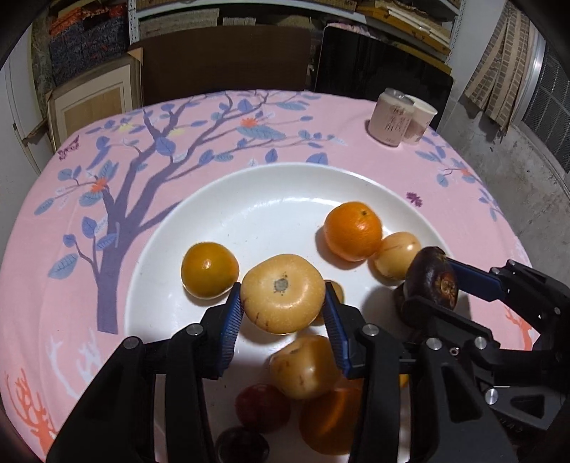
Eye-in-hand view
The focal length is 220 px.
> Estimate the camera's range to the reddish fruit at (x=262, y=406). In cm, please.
8.7 centimeters
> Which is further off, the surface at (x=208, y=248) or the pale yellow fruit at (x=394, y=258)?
the pale yellow fruit at (x=394, y=258)
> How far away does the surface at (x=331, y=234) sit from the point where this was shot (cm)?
15.8 centimeters
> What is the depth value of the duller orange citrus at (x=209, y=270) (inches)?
4.9 inches
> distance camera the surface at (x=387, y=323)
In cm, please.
14.8 centimeters
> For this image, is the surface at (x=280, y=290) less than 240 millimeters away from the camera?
yes
